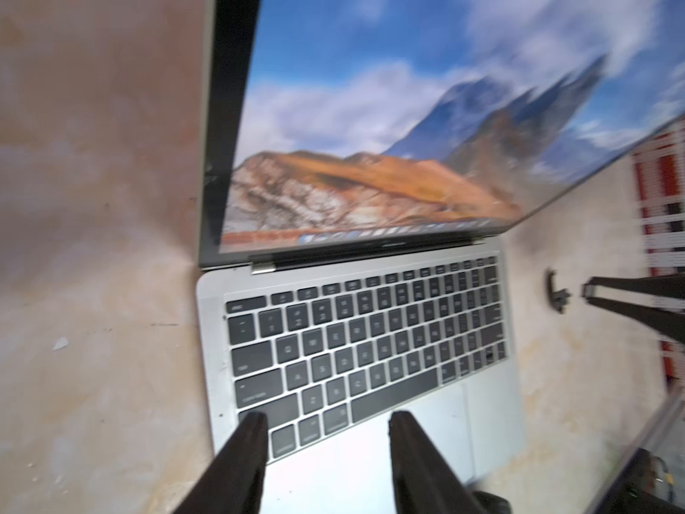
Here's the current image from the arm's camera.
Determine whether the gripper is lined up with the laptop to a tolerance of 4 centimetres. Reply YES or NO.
NO.
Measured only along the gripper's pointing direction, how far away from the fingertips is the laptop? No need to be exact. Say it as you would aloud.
Seven centimetres.
